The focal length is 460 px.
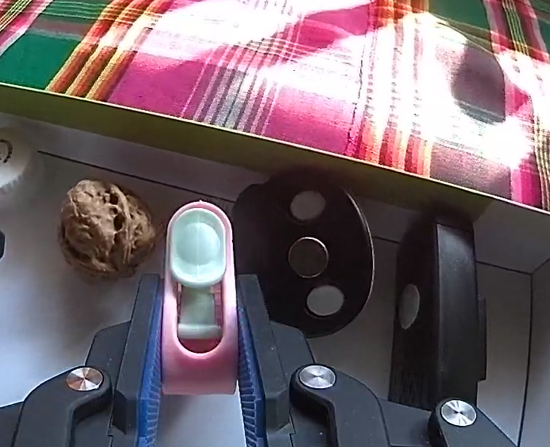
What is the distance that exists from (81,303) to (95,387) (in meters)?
0.062

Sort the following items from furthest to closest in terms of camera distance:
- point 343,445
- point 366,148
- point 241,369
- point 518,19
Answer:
point 518,19
point 366,148
point 241,369
point 343,445

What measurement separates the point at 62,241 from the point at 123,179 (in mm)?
38

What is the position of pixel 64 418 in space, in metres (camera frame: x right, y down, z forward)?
(-0.034, 0.034, 0.068)

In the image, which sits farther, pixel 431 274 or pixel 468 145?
pixel 468 145

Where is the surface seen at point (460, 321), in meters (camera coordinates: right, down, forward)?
(0.049, 0.026, 0.113)

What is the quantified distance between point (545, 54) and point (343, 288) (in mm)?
197

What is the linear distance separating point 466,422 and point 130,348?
6.6 cm

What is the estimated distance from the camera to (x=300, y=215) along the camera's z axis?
126 mm

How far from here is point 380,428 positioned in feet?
0.238

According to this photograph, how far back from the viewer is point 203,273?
0.370 ft

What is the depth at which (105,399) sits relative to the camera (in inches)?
2.98

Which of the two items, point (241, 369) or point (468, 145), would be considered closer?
point (241, 369)

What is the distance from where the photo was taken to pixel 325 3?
0.211 meters

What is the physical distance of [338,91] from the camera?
7.22 inches

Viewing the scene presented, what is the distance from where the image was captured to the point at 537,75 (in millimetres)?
206

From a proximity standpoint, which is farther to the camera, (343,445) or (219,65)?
(219,65)

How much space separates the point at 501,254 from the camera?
14.2 centimetres

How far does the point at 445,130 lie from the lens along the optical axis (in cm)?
17.9

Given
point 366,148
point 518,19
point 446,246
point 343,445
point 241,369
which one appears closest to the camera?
point 343,445

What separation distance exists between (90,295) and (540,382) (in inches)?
5.70

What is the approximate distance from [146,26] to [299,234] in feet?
0.431

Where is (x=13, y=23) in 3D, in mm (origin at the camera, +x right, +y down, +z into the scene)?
(-131, -101, 193)
